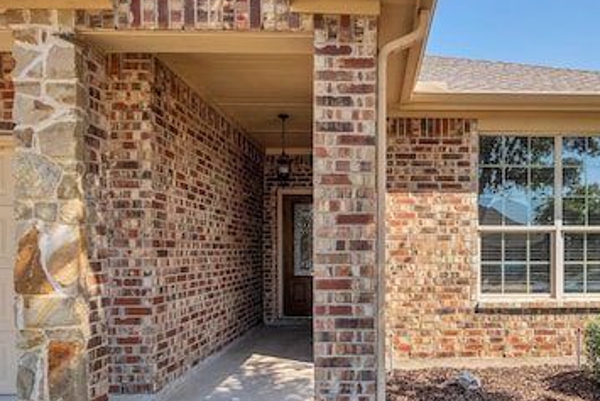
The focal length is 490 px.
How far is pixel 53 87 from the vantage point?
3.47 m

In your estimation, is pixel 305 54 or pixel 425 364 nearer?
pixel 305 54

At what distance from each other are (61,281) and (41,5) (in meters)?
1.70

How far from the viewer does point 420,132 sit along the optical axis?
5823 millimetres

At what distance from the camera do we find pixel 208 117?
234 inches

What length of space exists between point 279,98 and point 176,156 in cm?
136

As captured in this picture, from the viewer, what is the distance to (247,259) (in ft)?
24.7

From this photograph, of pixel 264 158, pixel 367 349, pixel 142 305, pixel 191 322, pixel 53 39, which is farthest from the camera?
pixel 264 158

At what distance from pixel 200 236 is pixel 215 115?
58.1 inches

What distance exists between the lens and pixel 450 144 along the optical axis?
18.9 feet

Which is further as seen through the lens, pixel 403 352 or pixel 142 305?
pixel 403 352

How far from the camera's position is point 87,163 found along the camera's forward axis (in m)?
3.54

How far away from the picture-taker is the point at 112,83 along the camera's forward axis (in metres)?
4.55

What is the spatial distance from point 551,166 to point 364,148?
3.74 m

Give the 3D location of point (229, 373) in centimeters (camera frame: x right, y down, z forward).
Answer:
(-73, 185, 530)

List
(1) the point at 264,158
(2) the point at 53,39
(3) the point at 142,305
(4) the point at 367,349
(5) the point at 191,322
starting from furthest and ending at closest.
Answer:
1. (1) the point at 264,158
2. (5) the point at 191,322
3. (3) the point at 142,305
4. (2) the point at 53,39
5. (4) the point at 367,349

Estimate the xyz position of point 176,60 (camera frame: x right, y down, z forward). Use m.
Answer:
(-1.01, -1.18, 4.69)

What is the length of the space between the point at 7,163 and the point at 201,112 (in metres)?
1.81

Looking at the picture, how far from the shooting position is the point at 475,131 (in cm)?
573

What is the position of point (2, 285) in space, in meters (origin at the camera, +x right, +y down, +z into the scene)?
(-2.56, 0.78, 4.84)

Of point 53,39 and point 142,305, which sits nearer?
point 53,39

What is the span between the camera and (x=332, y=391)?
118 inches

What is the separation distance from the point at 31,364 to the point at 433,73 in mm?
5708
